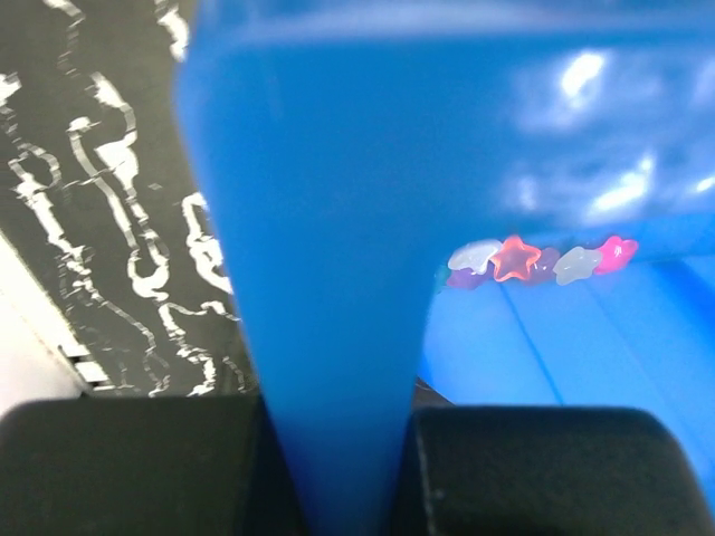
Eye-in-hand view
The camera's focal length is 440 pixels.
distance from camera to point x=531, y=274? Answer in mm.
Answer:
191
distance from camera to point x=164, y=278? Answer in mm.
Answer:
242
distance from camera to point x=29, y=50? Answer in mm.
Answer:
165
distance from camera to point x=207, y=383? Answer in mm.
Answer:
305
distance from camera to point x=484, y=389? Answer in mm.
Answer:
166
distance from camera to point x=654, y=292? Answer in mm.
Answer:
194
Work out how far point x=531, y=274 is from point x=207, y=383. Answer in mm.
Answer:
229
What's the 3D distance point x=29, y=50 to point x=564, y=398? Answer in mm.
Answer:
243
